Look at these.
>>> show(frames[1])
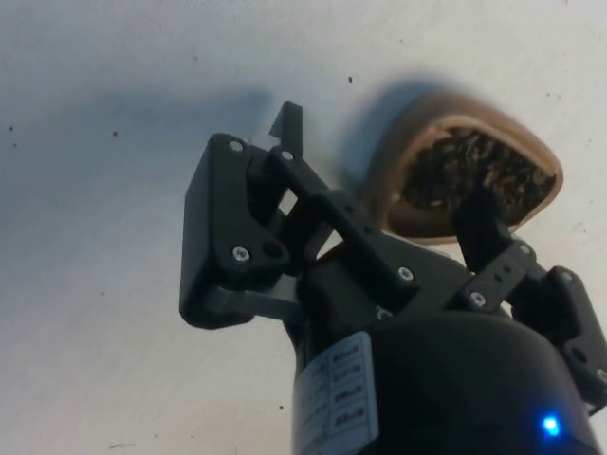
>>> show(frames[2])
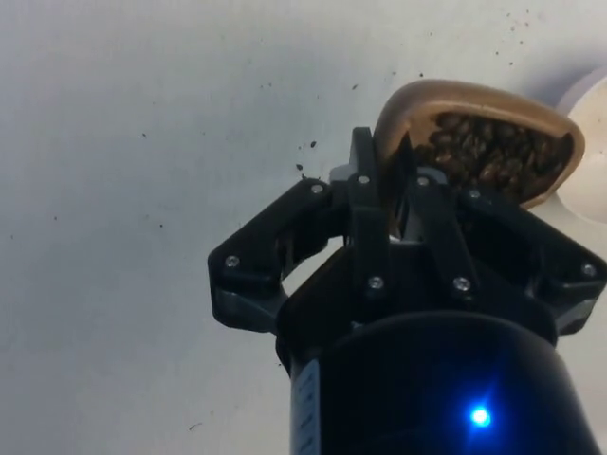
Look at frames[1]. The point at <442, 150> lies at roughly 25.7 centimetres from the camera.
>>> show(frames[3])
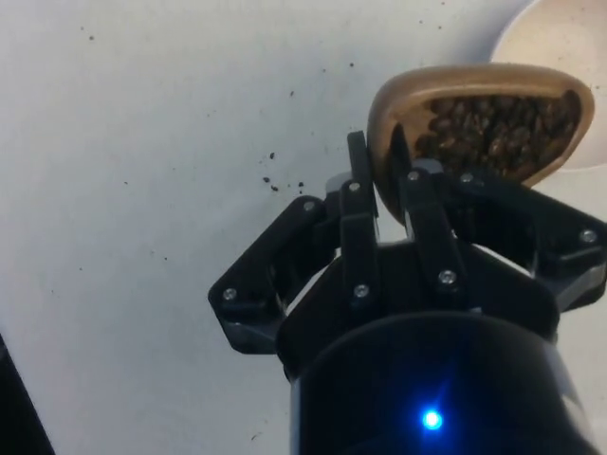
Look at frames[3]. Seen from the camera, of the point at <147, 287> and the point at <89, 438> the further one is the point at <89, 438>.
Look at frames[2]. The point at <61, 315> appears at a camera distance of 49.2 centimetres.
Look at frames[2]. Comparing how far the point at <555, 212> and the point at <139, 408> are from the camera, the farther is the point at <139, 408>.
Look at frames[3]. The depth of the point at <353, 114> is 42.6 centimetres.
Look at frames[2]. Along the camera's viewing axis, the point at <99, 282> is 47.8 centimetres out.
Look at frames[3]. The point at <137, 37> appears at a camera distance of 41.4 centimetres.
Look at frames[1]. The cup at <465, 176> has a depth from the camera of 26.9 centimetres.
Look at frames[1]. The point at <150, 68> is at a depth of 22.5 centimetres.
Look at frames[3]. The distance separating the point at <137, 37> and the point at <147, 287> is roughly 21.6 centimetres.
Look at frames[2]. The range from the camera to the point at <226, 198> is 44.8 centimetres.
